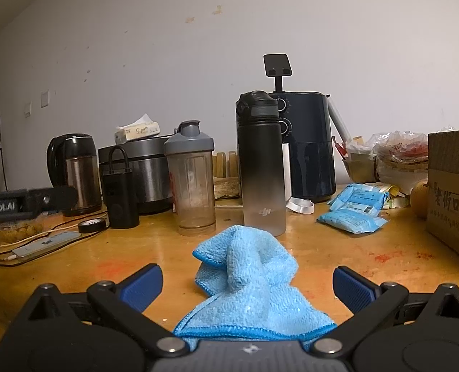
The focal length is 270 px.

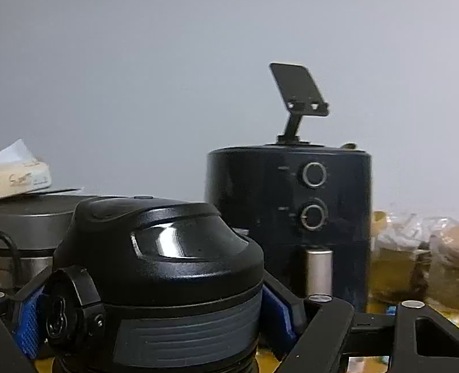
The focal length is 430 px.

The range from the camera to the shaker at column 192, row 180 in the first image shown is 47.9 cm.
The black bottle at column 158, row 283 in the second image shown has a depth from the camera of 9.9 cm.
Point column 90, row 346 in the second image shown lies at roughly 9.8 cm from the camera.
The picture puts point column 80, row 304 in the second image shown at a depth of 9.6 cm.
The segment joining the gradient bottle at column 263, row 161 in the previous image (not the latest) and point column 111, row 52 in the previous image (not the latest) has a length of 126.0 cm.
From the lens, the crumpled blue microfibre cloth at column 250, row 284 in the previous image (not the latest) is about 17.5 cm away.
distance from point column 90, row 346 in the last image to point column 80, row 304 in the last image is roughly 1.2 cm
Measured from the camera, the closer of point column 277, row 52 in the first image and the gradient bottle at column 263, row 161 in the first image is the gradient bottle at column 263, row 161 in the first image.
